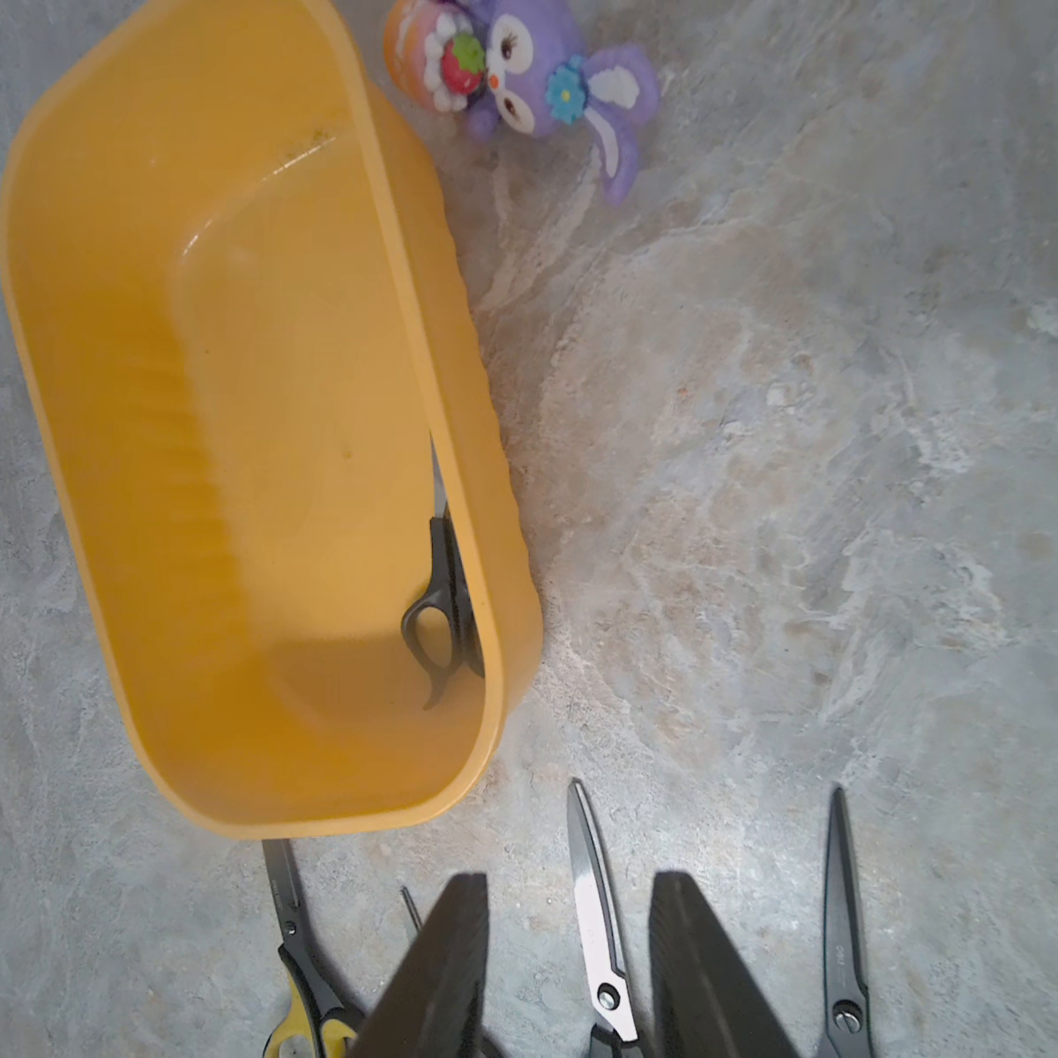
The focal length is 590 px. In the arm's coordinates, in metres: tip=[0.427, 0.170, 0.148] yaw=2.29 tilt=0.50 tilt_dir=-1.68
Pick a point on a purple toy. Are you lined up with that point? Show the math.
Purple toy: at (534, 73)
Where the gripper would land: (698, 668)
Offset right in the picture ≈ -0.048 m
Offset up in the picture ≈ 0.178 m
Picture right, in the arm's axes = (cos(yaw), sin(yaw)) = (cos(2.29), sin(2.29)) = (-0.659, 0.752)
Picture up, in the arm's axes = (-sin(yaw), cos(yaw)) = (-0.752, -0.659)
Move = offset right * picture right + offset up * picture up = -0.048 * (-0.659, 0.752) + 0.178 * (-0.752, -0.659) = (-0.102, -0.153) m
New position = tip + move = (0.427, 0.170) + (-0.102, -0.153) = (0.325, 0.017) m
Length of the move = sqrt((-0.102)^2 + (-0.153)^2) = 0.184 m
Lined up (within 0.02 m)? 0.184 >= 0.02, so no
